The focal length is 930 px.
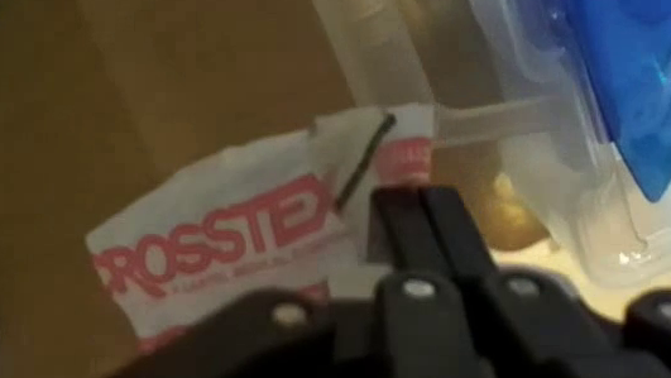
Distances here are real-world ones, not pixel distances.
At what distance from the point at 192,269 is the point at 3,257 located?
113 millimetres

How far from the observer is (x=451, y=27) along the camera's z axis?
0.27 meters

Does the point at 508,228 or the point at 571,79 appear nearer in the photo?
the point at 571,79

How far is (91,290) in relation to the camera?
280 millimetres

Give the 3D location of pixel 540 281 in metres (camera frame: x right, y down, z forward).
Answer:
(0.028, 0.013, 0.134)

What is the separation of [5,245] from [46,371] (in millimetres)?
46

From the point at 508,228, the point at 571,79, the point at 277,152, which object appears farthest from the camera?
the point at 508,228

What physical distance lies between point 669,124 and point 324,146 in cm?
11.9

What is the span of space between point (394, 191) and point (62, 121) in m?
0.13

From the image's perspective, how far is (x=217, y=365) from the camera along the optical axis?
10.9 centimetres

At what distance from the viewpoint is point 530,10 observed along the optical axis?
0.780 ft

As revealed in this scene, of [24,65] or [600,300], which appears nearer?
[24,65]

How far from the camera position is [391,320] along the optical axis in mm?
117

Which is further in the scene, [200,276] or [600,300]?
[600,300]

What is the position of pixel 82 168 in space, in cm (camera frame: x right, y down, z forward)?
(-7.3, -0.6, 26.3)

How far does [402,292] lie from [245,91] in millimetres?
153

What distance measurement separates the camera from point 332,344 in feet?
0.41

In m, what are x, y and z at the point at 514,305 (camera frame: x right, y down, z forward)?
(0.024, 0.015, 0.127)

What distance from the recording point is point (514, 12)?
0.787 feet

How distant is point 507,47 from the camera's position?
24.4 cm

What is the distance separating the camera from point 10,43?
0.794 ft

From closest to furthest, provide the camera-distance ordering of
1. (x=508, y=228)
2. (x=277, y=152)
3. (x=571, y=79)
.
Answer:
1. (x=277, y=152)
2. (x=571, y=79)
3. (x=508, y=228)

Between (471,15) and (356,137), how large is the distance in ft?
0.34
